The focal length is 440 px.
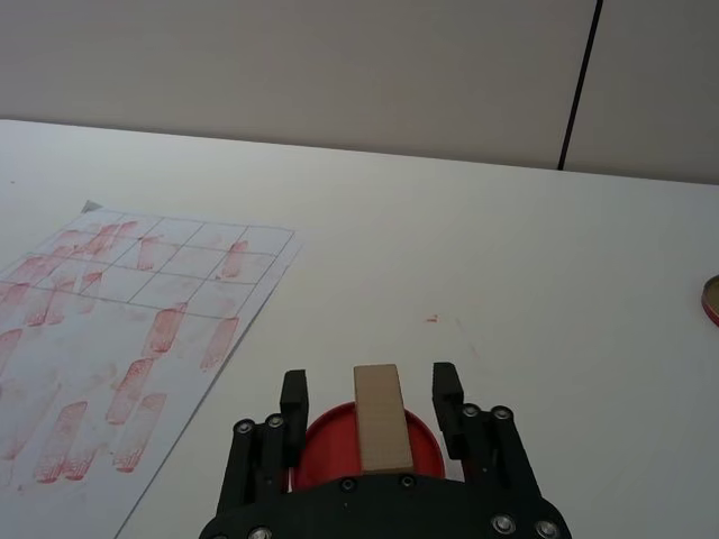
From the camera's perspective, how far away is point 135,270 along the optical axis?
0.31m

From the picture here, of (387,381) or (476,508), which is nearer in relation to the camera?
(476,508)

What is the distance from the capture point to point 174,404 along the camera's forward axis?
8.75 inches

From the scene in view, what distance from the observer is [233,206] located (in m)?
0.37

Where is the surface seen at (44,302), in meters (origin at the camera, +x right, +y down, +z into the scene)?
(-0.205, 0.021, 0.286)

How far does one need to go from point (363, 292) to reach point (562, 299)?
12.1 centimetres

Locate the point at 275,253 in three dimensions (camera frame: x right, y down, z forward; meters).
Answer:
(-0.058, -0.012, 0.316)

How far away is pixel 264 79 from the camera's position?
1.391 feet

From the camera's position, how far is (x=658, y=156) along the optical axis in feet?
1.16

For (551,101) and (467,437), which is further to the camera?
(551,101)

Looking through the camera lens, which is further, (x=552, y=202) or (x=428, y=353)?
(x=552, y=202)

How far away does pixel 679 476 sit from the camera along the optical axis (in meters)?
0.18

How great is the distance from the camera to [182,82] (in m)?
0.46

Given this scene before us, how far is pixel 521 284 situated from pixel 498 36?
0.653 ft

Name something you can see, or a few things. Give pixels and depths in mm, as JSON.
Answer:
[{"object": "stamp", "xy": [382, 422], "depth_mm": 148}]

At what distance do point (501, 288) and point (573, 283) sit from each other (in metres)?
0.04

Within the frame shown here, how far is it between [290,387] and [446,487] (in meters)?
0.07

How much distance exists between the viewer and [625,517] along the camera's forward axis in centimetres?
17.4
